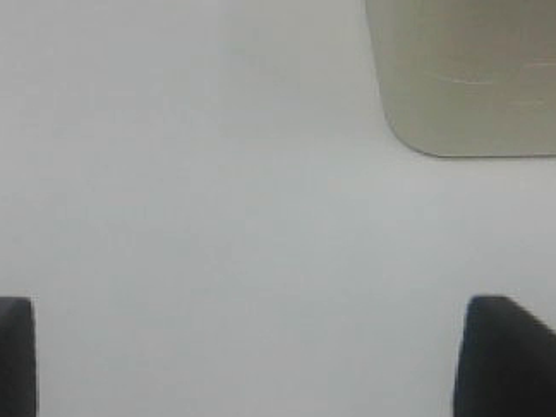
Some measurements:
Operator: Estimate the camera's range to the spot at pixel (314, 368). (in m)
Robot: 0.381m
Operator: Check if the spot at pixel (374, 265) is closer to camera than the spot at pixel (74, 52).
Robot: Yes
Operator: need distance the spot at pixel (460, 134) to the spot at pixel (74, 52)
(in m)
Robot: 0.223m
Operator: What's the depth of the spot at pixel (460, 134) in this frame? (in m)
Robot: 0.432m
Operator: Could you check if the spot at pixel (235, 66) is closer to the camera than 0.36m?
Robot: No
